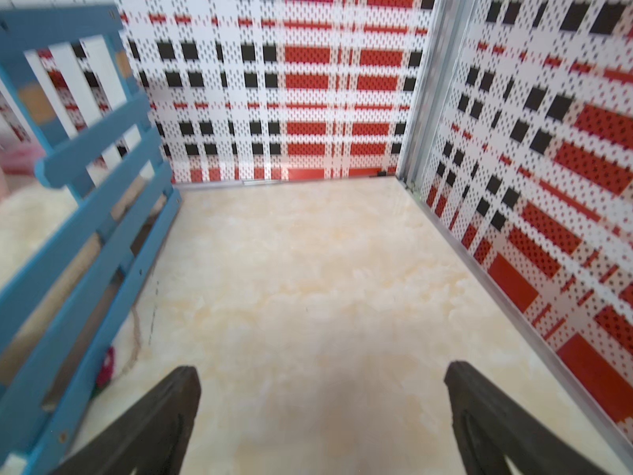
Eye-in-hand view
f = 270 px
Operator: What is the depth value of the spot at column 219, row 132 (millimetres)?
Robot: approximately 450 millimetres
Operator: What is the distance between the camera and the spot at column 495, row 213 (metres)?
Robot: approximately 0.370 metres
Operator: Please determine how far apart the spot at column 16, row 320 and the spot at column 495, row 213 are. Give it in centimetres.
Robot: approximately 47.8 centimetres
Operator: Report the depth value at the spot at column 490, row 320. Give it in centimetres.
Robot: approximately 27.5 centimetres
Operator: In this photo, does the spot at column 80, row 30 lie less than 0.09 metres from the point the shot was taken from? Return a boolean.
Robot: false
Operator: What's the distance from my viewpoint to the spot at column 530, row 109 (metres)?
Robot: approximately 0.310 metres
